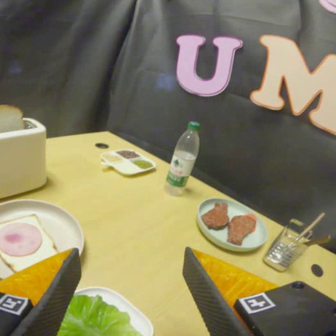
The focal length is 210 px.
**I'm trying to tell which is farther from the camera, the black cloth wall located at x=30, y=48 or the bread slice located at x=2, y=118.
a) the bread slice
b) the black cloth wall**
b

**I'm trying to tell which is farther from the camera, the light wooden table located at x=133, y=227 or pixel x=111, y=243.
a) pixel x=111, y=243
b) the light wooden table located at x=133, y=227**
b

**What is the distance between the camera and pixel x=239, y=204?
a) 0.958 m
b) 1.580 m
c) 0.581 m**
c

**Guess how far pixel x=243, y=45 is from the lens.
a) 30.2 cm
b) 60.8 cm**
b

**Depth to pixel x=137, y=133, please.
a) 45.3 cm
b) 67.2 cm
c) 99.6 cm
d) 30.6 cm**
c

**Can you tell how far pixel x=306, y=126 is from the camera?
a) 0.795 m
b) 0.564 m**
b

